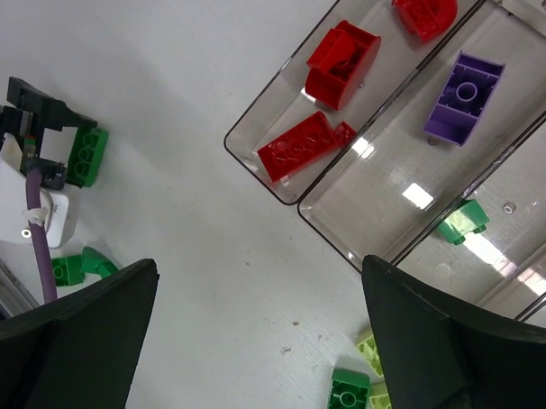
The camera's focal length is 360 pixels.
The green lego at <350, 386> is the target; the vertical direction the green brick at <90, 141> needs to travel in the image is down.
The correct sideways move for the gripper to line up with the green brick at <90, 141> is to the left.
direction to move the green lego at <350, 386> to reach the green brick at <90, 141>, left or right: left
